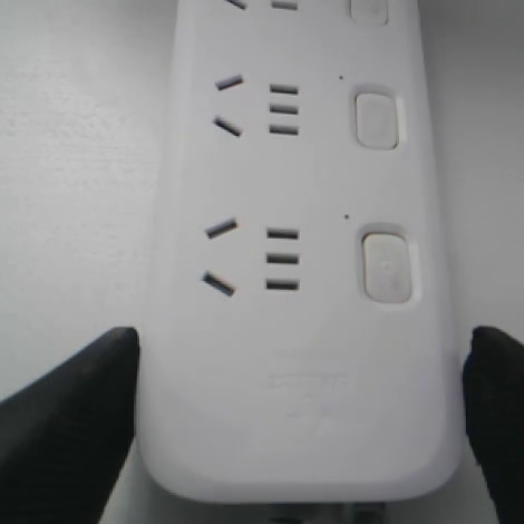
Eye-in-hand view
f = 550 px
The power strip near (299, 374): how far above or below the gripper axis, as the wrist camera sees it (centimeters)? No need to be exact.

up by 1

